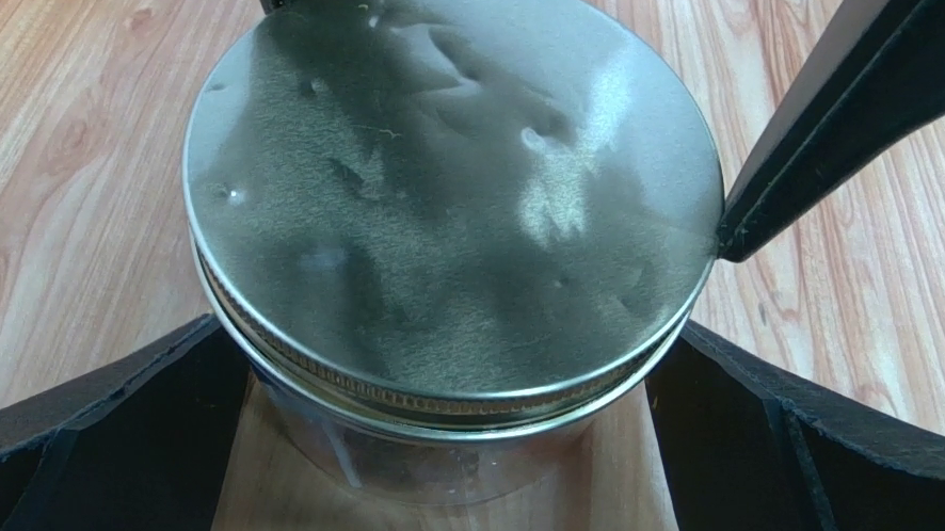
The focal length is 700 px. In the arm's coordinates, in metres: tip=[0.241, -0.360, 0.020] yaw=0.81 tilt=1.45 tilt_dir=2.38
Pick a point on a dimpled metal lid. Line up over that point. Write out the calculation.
Dimpled metal lid: at (446, 186)
Spot straight below the gripper: (446, 328)
Error right in the image ≈ -0.002 m
Error up in the image ≈ -0.006 m, ignoring height (the point only appears above the landing spot because of the viewpoint)
Image right, in the arm's axes = (cos(yaw), sin(yaw)) = (cos(0.81), sin(0.81)) = (0.689, 0.724)
Image up, in the arm's axes = (-sin(yaw), cos(yaw)) = (-0.724, 0.689)
Move = error right × image right + error up × image up = -0.002 × (0.689, 0.724) + (-0.006) × (-0.724, 0.689) = (0.003, -0.006) m
New position = tip + move = (0.241, -0.360) + (0.003, -0.006) = (0.244, -0.366) m
Distance to move = √(0.003² + (-0.006)²) = 0.007 m
Lined up before the move (within 0.02 m)? 0.007 < 0.02, so yes
